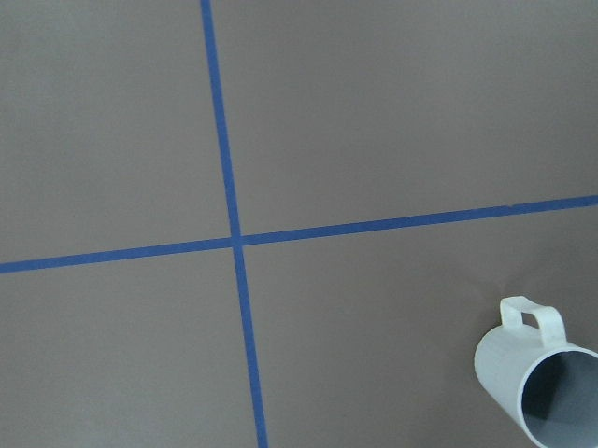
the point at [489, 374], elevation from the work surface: 3.4 cm
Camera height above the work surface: 42.5 cm
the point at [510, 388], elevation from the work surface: 7.5 cm
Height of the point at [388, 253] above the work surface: 0.0 cm
